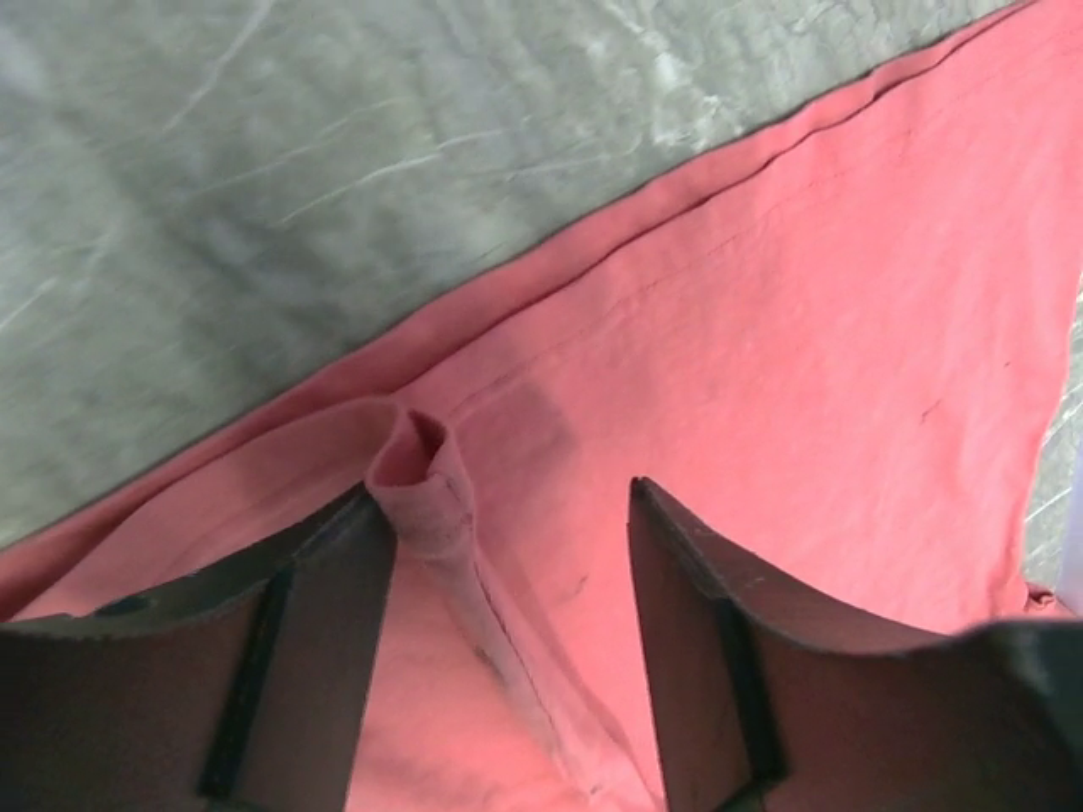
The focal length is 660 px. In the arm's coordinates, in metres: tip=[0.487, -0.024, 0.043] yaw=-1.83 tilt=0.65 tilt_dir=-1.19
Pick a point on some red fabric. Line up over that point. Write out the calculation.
Red fabric: at (809, 334)
Where the gripper would land: (465, 437)
Error right in the image ~ 0.122 m
Error up in the image ~ 0.004 m
Image right, in the arm's axes = (cos(yaw), sin(yaw)) = (cos(-1.83), sin(-1.83)) = (-0.256, -0.967)
Image up, in the arm's axes = (-sin(yaw), cos(yaw)) = (0.967, -0.256)
Move = error right * image right + error up * image up = 0.122 * (-0.256, -0.967) + 0.004 * (0.967, -0.256) = (-0.027, -0.119) m
New position = tip + move = (0.487, -0.024) + (-0.027, -0.119) = (0.460, -0.143) m
Distance to move = sqrt((-0.027)**2 + (-0.119)**2) = 0.122 m
Lined up before moving (within 0.02 m)? 0.122 >= 0.02, so no
